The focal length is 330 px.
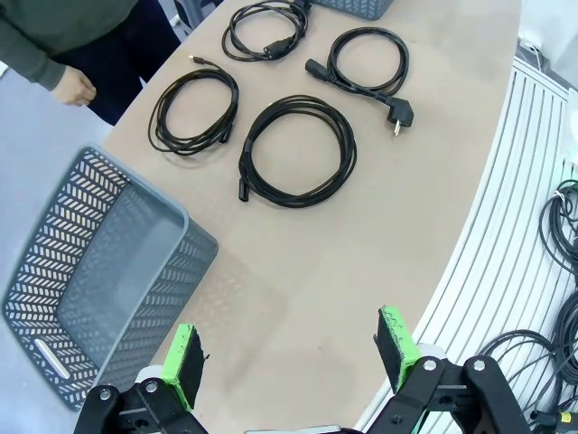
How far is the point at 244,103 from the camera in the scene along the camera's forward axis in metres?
0.490

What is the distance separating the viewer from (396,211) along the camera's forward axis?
1.410 ft

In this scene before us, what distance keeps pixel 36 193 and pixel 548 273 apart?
2.286 m

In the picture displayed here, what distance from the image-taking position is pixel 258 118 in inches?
18.21

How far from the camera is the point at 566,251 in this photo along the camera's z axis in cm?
51.6

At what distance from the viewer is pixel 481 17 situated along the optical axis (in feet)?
1.633

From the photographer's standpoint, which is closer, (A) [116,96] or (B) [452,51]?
(B) [452,51]

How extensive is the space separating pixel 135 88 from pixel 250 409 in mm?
853

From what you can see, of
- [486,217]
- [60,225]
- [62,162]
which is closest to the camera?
[60,225]

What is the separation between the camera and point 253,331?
16.30 inches

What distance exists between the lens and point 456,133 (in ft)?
1.464

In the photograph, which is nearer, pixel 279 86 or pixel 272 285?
pixel 272 285

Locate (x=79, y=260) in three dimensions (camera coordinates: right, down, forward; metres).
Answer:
(-0.357, 0.045, 0.457)

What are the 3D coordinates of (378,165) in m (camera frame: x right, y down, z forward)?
(0.119, -0.098, 0.447)

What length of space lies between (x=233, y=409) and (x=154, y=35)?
897mm

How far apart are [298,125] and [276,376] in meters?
0.359

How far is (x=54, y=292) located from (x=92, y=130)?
148.6 centimetres

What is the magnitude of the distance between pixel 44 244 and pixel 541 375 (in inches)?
35.92

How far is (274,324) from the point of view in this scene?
1.357ft

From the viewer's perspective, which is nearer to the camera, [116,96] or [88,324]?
[88,324]

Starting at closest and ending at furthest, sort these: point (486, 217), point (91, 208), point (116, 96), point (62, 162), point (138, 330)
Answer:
1. point (138, 330)
2. point (91, 208)
3. point (486, 217)
4. point (116, 96)
5. point (62, 162)

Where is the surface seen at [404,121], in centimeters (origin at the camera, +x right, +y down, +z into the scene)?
(15.7, -16.1, 43.2)

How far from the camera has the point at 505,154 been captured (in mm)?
579
